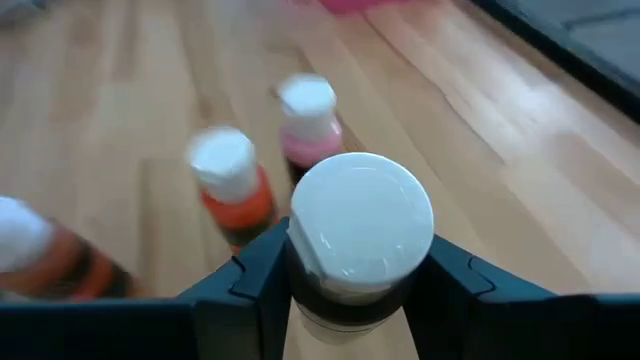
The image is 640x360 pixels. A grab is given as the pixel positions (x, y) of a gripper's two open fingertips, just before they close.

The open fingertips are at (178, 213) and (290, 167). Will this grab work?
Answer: Yes

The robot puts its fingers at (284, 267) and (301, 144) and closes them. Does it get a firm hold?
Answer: No

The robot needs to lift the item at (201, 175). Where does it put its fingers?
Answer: [[183, 216], [289, 173]]

